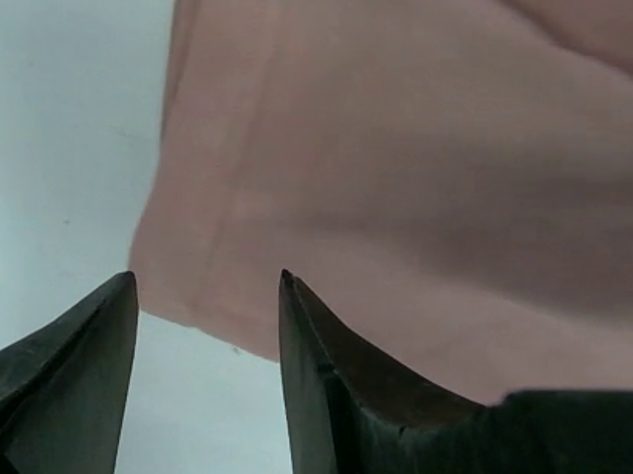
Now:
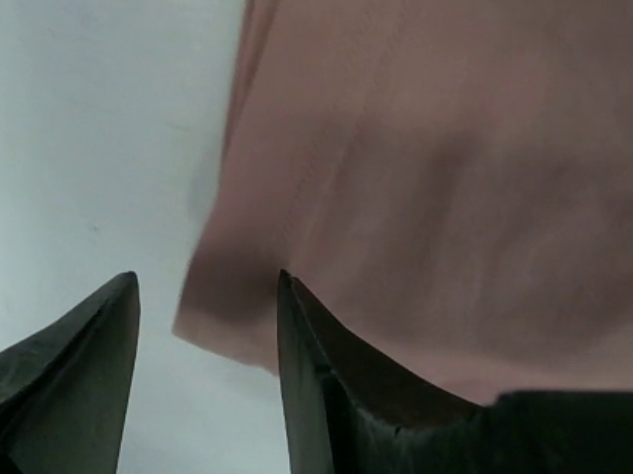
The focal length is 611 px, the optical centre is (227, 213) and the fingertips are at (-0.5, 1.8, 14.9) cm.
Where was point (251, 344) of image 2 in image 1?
[188, 308]
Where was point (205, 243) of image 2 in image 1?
[147, 226]
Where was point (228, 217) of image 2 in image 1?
[162, 204]
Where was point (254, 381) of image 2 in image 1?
[193, 342]
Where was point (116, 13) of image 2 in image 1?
[79, 49]
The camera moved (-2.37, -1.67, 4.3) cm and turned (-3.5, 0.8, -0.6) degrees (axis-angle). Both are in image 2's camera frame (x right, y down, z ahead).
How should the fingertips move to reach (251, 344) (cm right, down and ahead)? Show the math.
Same point in image 1: (188, 308)
Lens distortion: small
Corrected for the turn = (188, 308) rotated by (3.5, -0.8, 0.6) degrees = (179, 270)
Shift in y = 270 - 344 = -74 px
Pixels from centre = 270 - 213 = 57 px
Depth = (focal length × move down - pixels from centre × move ahead) / shift = (611 × (-1.67) - 57 × 4.3) / (-74) = (-1020.37 - 245.1) / (-74) = -1265.47 / (-74) = 17.1 cm
Right of the camera = (x - centre x) × depth / focal length = (251 - 227) × 17.1 / 611 = 0.7 cm
Down from the camera = (y - centre y) × depth / focal length = (344 - 213) × 17.1 / 611 = 3.7 cm
From the fingertips = (right, down, depth) - fingertips = (0.7, 3.7, 17.1) - (-0.5, 1.8, 14.9) = (1.2, 1.9, 2.2) cm
Between the fingers? no
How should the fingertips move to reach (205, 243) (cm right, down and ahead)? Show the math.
Same point in image 1: (147, 226)
Lens distortion: small
Corrected for the turn = (147, 226) rotated by (3.5, -0.8, 0.6) degrees = (138, 188)
Shift in x = 138 - 205 = -67 px
Pixels from centre = 138 - 227 = -89 px
Depth = (focal length × move right - pixels from centre × move ahead) / shift = (611 × (-2.37) - (-89) × 4.3) / (-67) = (-1448.07 - (-382.7)) / (-67) = -1065.37 / (-67) = 15.9 cm
Right of the camera = (x - centre x) × depth / focal length = (205 - 227) × 15.9 / 611 = -0.6 cm
Down from the camera = (y - centre y) × depth / focal length = (243 - 213) × 15.9 / 611 = 0.8 cm
From the fingertips = (right, down, depth) - fingertips = (-0.6, 0.8, 15.9) - (-0.5, 1.8, 14.9) = (-0.1, -1.0, 1.0) cm
Between the fingers? maybe
